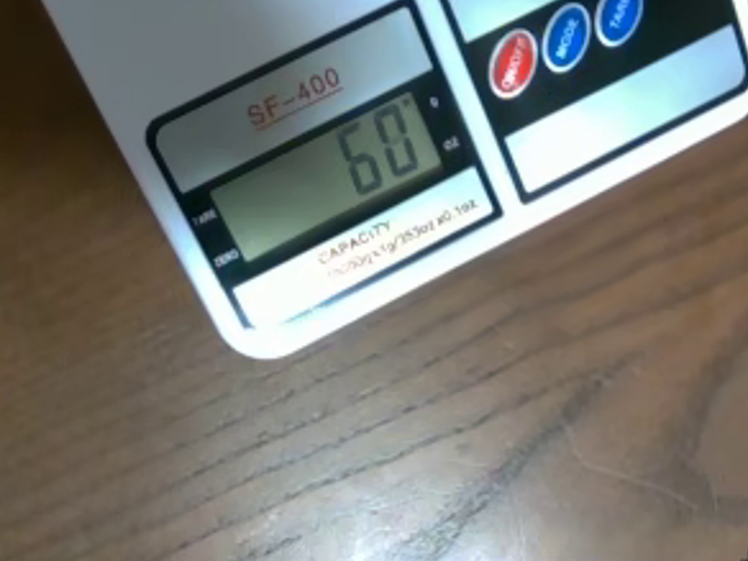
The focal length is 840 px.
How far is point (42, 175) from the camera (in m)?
0.200
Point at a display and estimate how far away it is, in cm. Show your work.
Position in the image: (367, 162)
Endpoints: (229, 227), (425, 132)
Size in pixels = √((425 - 229)² + (227 - 132)²) = 218 px
True size ≈ 5.0 cm
Distance from the camera = focal length × true size / size in pixels = 840 × 5.0 / 218 = 19.3 cm
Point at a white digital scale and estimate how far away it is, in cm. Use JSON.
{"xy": [400, 47], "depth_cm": 18.7}
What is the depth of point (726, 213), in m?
0.226
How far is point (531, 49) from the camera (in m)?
0.193
